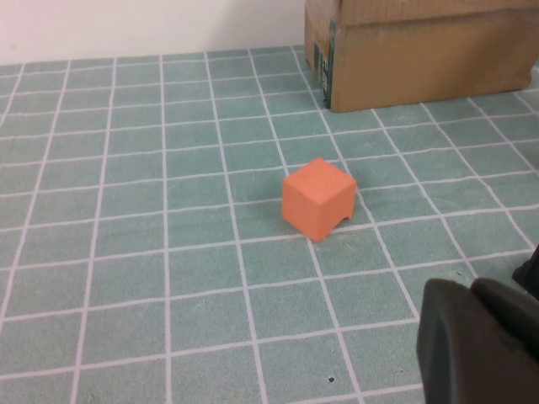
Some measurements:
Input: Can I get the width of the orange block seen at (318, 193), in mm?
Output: That'd be about 51 millimeters.
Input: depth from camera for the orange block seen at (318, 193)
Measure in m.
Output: Roughly 0.331 meters from the viewpoint.
